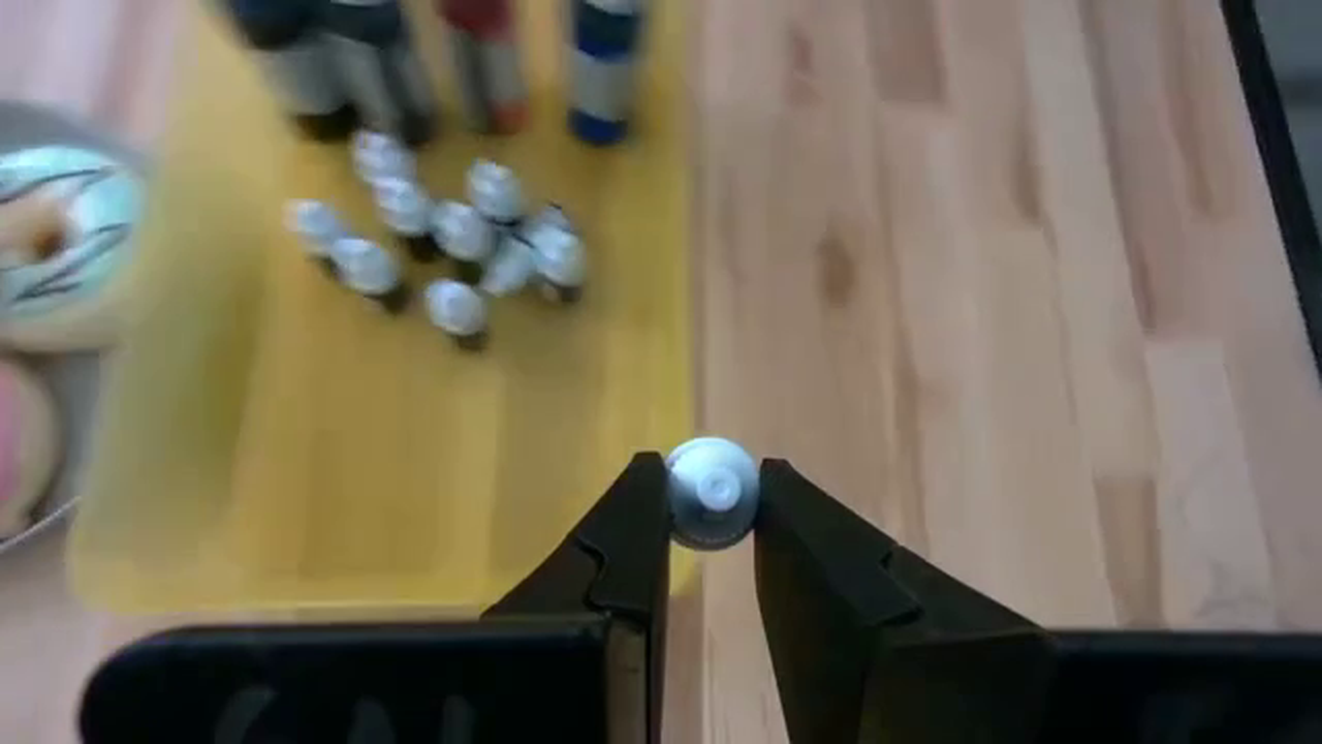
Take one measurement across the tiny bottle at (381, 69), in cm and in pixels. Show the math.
Actual span ~ 3.1 cm
Edge pixels: (348, 82), (418, 56)
Span in the image = sqrt((418 - 348)**2 + (82 - 56)**2) = 75 px
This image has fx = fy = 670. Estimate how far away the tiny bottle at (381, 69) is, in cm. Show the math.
Depth = focal length * actual span / span in the image = 670 * 3.1 / 75 = 27.7 cm
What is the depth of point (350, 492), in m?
0.265
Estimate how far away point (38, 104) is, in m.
0.270
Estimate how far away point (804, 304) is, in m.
0.312
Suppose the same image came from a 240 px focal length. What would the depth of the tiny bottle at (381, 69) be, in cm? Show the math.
Depth = focal length * actual span / span in the image = 240 * 3.1 / 75 = 9.9 cm
